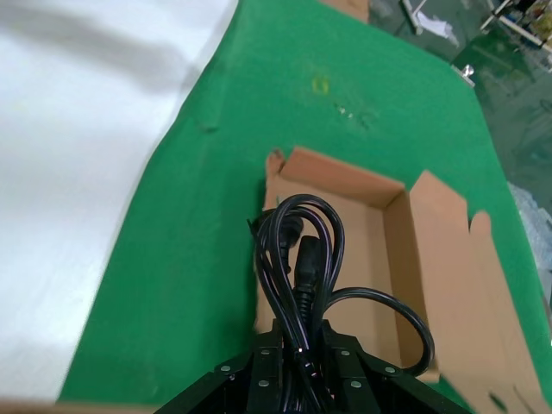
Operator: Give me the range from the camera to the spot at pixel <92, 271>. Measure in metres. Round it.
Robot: 0.32 metres.
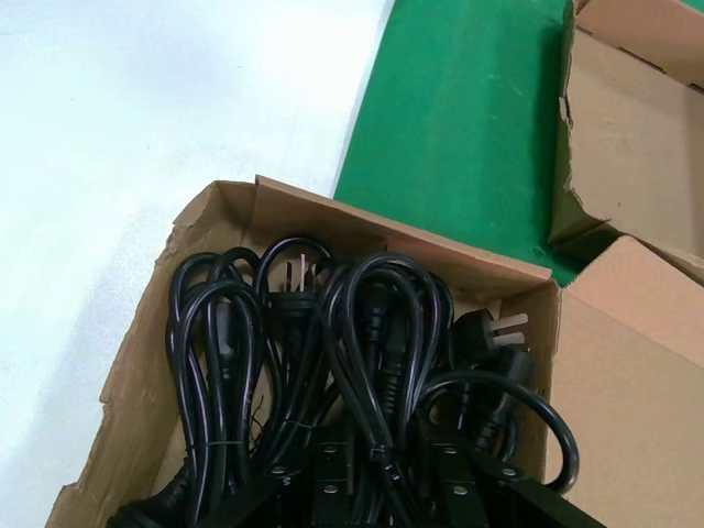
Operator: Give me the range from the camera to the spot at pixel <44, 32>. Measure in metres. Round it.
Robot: 0.27 metres.
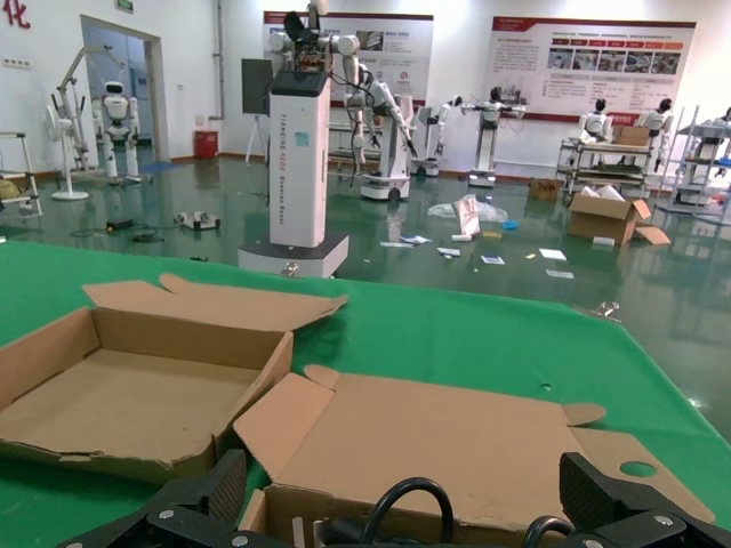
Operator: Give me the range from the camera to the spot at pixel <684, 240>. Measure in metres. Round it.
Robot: 4.66 metres.
